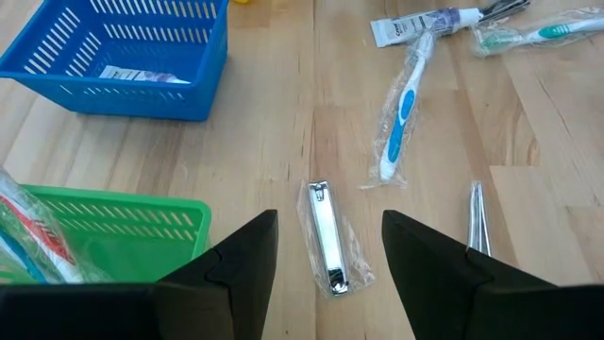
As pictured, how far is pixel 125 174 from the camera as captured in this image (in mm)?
241

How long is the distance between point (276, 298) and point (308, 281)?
23 mm

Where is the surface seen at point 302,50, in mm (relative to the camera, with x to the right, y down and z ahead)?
(-2, -121, 302)

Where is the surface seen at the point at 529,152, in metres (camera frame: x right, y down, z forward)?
(0.184, -0.017, 0.246)

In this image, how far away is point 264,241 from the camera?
0.084m

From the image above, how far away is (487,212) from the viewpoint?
0.224m

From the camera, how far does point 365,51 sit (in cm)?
30.0

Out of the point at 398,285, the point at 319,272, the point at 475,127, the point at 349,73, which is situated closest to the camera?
the point at 398,285

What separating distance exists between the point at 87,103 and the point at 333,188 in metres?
0.211

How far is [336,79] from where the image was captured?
28.4cm

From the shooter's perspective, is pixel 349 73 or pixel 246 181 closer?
pixel 246 181

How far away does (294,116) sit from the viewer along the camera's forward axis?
265mm

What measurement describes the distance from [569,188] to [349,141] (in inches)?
6.75

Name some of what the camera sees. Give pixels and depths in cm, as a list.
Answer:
- wrapped nail clipper (327, 247): 20.6 cm

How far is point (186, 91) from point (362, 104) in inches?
5.75

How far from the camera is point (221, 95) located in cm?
27.7

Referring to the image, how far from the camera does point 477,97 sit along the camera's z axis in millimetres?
272

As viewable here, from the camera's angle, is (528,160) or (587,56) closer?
(528,160)
